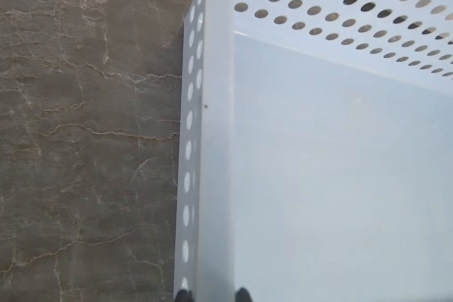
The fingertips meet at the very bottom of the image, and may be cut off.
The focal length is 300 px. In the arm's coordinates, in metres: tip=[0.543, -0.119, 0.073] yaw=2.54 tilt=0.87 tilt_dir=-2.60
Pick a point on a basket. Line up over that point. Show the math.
Basket: at (397, 127)
Spot straight below the gripper: (154, 275)
Error right in the image ≈ 0.197 m
Error up in the image ≈ 0.095 m
Image right, in the arm's axes = (cos(yaw), sin(yaw)) = (cos(2.54), sin(2.54)) = (-0.824, 0.566)
Image up, in the arm's axes = (-sin(yaw), cos(yaw)) = (-0.566, -0.824)
Move = error right * image right + error up * image up = 0.197 * (-0.824, 0.566) + 0.095 * (-0.566, -0.824) = (-0.216, 0.033) m
Goal = tip + move = (0.543, -0.119) + (-0.216, 0.033) = (0.327, -0.086) m
Length of the move = sqrt((-0.216)^2 + 0.033^2) = 0.219 m
Lined up to begin with (within 0.02 m)? 0.219 >= 0.02, so no
